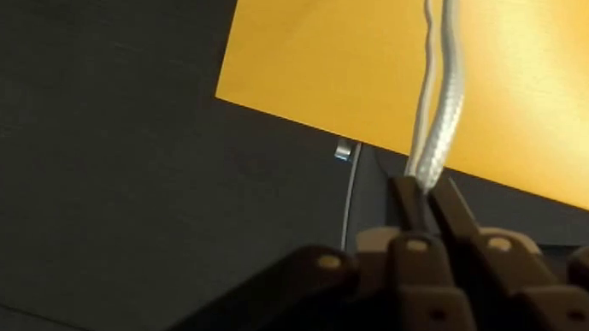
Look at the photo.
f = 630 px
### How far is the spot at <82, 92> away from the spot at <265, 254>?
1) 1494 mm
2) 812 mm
2)

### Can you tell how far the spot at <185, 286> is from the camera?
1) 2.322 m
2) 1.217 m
1)

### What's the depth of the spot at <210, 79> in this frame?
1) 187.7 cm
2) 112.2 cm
1)

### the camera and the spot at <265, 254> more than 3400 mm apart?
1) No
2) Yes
1)

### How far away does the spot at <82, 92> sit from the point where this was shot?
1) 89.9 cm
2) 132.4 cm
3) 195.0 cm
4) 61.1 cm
3)

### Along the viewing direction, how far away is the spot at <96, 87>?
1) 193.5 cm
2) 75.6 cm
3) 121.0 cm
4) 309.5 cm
1)

